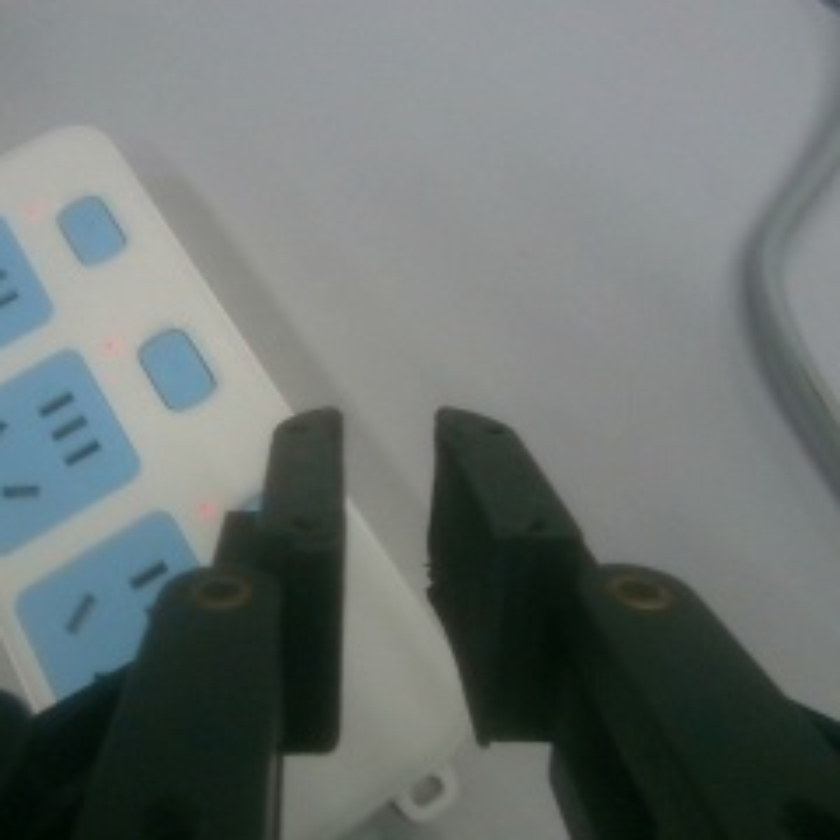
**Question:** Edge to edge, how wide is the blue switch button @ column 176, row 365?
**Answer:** Just about 1.2 centimetres.

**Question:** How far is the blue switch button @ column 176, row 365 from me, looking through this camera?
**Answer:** Estimated at 16.1 centimetres.

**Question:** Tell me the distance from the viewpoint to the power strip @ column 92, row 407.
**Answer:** Around 15.8 centimetres.

